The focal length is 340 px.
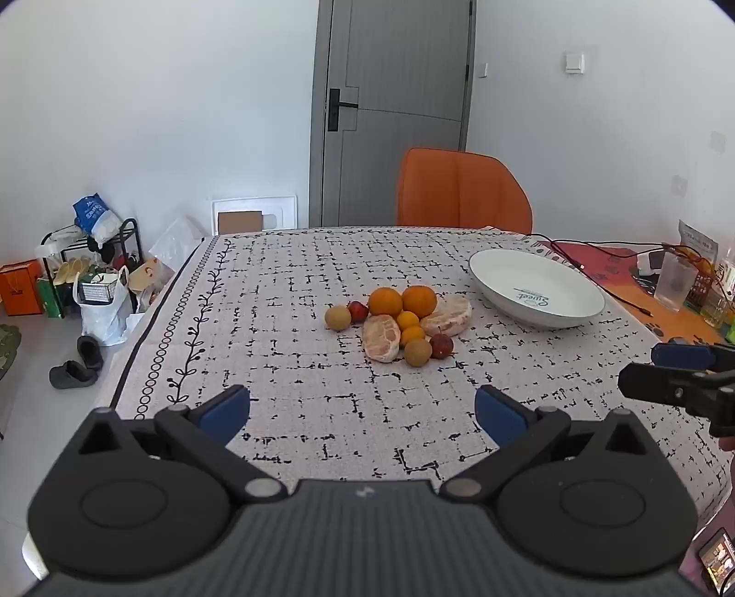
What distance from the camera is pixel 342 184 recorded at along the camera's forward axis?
5.804ft

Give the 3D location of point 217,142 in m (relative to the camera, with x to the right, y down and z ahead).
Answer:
(-0.757, -0.851, 1.507)

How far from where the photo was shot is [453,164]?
95.6 cm

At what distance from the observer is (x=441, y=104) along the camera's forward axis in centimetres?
164.4

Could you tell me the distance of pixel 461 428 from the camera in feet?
0.826

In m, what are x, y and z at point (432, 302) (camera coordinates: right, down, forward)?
(0.077, -0.004, 0.380)

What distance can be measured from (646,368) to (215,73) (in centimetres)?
192.0

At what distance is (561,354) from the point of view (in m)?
0.343

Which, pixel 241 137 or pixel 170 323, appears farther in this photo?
pixel 241 137

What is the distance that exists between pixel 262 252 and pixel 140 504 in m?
0.522

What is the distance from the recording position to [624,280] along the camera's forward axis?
0.580 metres

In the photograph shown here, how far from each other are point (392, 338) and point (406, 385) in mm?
50

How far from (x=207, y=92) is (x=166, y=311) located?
1.578 metres

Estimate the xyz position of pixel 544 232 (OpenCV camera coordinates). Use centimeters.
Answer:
(75.7, -31.1, 127.4)

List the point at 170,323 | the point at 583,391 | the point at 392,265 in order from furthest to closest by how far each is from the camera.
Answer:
the point at 392,265 → the point at 170,323 → the point at 583,391

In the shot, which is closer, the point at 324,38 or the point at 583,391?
the point at 583,391

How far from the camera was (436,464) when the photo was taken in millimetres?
223

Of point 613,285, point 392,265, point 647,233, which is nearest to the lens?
point 392,265

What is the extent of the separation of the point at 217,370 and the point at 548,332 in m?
0.376

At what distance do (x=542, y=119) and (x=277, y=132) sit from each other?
1.273 meters

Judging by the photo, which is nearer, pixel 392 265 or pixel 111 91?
pixel 392 265

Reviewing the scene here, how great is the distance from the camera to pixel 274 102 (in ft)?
4.833

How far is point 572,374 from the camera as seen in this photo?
0.312 metres
